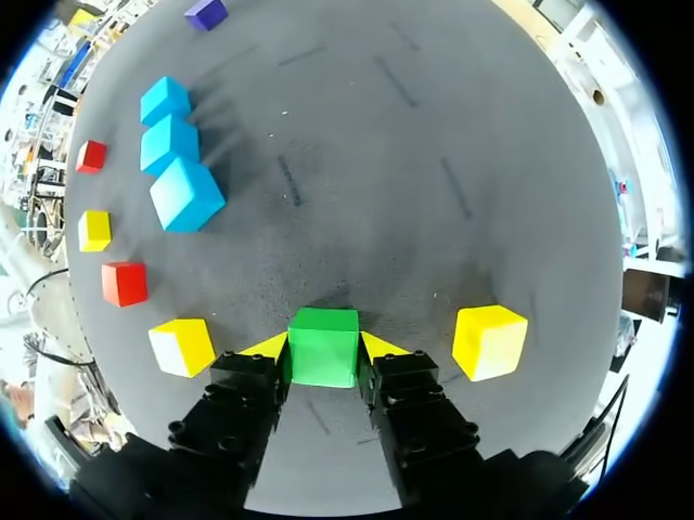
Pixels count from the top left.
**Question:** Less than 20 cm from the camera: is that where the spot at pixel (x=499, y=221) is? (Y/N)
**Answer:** Y

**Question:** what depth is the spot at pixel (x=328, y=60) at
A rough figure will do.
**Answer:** 11 cm

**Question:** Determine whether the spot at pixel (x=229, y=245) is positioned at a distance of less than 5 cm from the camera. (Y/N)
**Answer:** N

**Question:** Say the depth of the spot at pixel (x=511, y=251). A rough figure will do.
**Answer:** 11 cm

